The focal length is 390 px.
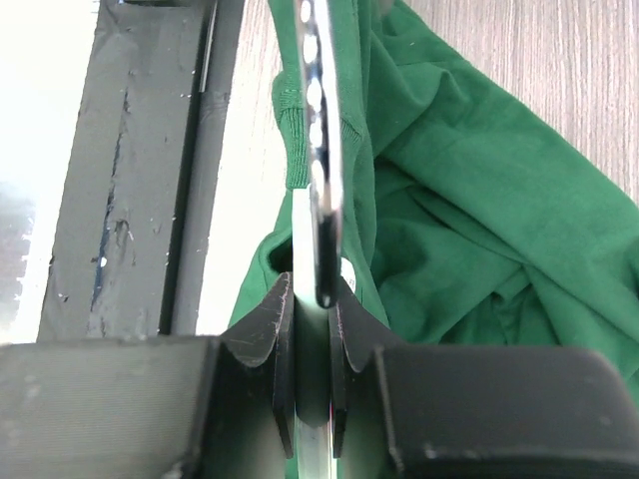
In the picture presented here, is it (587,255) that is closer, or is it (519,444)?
(519,444)

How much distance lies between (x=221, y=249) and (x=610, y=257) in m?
0.263

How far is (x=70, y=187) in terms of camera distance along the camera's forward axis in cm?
33.6

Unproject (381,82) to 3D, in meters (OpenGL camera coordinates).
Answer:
(0.043, 0.110, -0.273)

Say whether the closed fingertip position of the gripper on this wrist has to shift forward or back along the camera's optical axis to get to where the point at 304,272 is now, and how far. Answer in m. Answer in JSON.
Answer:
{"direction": "back", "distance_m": 0.036}

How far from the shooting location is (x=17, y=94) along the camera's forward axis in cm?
35.5

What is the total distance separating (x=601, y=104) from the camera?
292 mm

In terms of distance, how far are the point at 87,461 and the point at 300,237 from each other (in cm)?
8.8

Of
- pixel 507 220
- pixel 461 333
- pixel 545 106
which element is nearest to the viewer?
pixel 507 220

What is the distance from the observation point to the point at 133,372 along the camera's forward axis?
33 mm

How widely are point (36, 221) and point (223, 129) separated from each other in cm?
18.1

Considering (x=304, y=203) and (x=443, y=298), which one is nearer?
(x=304, y=203)

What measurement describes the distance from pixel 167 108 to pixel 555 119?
31.6 centimetres

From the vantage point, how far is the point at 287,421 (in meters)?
0.089

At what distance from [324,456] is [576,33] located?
35.4cm

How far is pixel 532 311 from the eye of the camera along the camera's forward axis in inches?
9.62

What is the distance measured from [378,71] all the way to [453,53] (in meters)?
0.064

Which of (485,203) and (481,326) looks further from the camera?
(481,326)

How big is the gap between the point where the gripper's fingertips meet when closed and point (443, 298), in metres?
0.133

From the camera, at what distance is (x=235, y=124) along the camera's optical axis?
328 millimetres

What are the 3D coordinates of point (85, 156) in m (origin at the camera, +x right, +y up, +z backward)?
(-0.206, 0.072, -0.338)

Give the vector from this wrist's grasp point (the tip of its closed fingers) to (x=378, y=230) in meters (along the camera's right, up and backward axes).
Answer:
(0.045, 0.025, -0.135)

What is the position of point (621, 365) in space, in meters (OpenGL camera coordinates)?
(0.178, -0.075, -0.229)

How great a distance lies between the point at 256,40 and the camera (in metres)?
0.336

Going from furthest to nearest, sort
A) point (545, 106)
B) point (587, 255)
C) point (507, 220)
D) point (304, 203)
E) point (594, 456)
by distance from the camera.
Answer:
1. point (545, 106)
2. point (507, 220)
3. point (587, 255)
4. point (304, 203)
5. point (594, 456)

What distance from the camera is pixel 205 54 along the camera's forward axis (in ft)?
1.138

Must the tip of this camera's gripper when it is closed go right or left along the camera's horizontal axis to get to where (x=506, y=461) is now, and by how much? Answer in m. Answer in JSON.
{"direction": "right", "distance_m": 0.017}
